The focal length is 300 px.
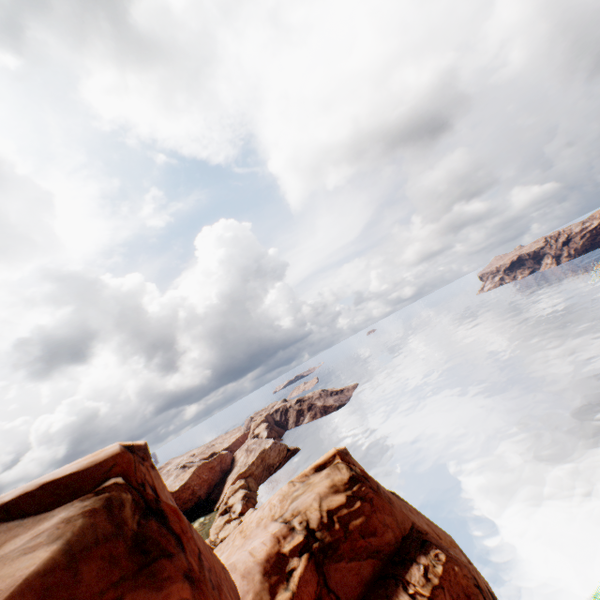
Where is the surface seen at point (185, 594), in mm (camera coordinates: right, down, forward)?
(-1860, 4776, 4859)

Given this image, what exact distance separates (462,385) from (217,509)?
70.3m

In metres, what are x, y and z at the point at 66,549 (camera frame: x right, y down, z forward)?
(-3.85, 4.12, 4.94)

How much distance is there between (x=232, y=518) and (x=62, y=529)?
2976 inches

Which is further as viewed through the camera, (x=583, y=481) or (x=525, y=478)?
(x=525, y=478)

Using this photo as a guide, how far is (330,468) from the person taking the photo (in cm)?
2230

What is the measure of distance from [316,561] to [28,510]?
14945 millimetres

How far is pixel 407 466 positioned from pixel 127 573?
59732 mm

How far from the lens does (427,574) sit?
50.1ft

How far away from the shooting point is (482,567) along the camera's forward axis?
99.1ft

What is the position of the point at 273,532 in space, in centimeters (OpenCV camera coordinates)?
(-156, 1356, 1753)

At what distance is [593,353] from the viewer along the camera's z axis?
186 feet

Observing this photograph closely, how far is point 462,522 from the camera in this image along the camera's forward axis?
1437 inches

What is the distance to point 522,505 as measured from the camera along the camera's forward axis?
34406mm

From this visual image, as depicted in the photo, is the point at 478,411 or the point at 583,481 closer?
the point at 583,481

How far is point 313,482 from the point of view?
70.1 ft

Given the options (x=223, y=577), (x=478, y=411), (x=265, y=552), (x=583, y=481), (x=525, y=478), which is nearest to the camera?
(x=223, y=577)

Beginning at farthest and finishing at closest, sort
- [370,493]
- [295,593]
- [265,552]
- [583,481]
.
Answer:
[583,481], [370,493], [265,552], [295,593]

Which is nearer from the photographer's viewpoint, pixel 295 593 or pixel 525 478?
pixel 295 593

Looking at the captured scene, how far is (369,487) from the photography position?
20.1 metres

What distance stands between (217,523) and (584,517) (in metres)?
62.9

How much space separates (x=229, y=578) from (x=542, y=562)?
113ft

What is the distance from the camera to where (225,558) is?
1742cm
